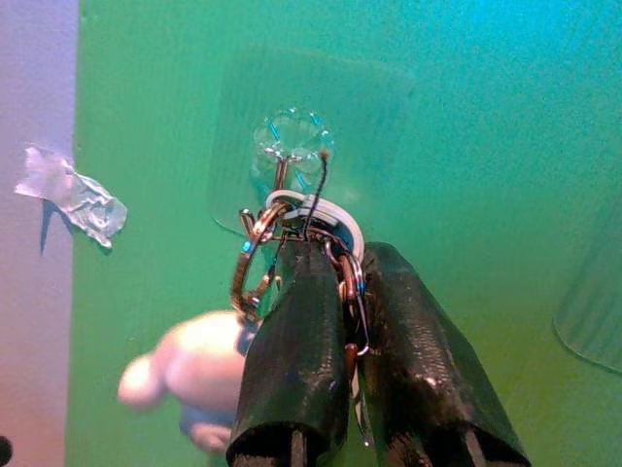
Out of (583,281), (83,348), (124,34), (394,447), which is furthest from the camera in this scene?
(83,348)

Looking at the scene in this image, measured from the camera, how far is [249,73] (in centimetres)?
11.3

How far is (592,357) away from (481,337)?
2.6cm

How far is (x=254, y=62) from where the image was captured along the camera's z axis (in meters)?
0.112

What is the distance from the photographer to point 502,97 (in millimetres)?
92

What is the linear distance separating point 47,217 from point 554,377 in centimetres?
19.5

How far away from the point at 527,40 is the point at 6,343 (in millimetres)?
259

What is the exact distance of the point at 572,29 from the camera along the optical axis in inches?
3.33

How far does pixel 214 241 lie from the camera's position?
0.431ft

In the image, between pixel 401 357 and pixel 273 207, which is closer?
pixel 401 357

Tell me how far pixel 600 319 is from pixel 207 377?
10.0 centimetres

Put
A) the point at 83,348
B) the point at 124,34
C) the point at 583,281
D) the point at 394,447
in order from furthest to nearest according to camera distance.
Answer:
the point at 83,348, the point at 124,34, the point at 583,281, the point at 394,447

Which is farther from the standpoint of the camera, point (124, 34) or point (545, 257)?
point (124, 34)

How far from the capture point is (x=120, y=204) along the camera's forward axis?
0.485ft

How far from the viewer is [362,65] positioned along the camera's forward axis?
3.98 inches

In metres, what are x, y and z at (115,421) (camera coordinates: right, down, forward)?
(-0.089, 0.087, 0.178)

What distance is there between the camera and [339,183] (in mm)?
109

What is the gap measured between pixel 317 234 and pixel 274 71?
0.156 ft

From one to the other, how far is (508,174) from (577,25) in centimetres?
3.4

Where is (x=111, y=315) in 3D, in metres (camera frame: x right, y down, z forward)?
(-0.084, 0.036, 0.165)

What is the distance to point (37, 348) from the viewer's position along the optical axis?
0.195m

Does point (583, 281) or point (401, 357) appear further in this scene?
point (583, 281)

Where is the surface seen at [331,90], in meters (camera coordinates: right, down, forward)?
(0.005, -0.037, 0.105)
